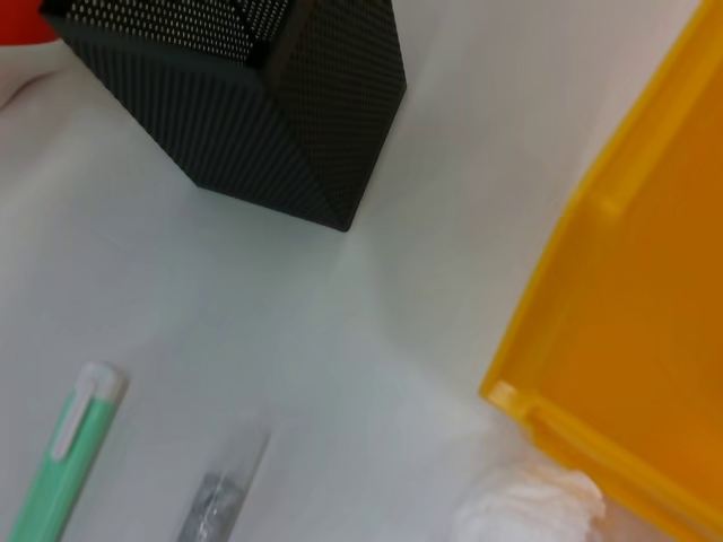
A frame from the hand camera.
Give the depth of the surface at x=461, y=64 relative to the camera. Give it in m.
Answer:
Approx. 0.293 m.
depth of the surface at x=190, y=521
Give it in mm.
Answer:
Approx. 246 mm.
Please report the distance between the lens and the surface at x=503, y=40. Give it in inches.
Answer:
Approx. 11.6 in.
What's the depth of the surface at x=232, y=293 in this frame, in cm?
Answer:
Approx. 27.4 cm.
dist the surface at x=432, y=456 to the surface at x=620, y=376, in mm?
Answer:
Approx. 70 mm.
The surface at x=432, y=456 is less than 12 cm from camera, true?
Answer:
No.
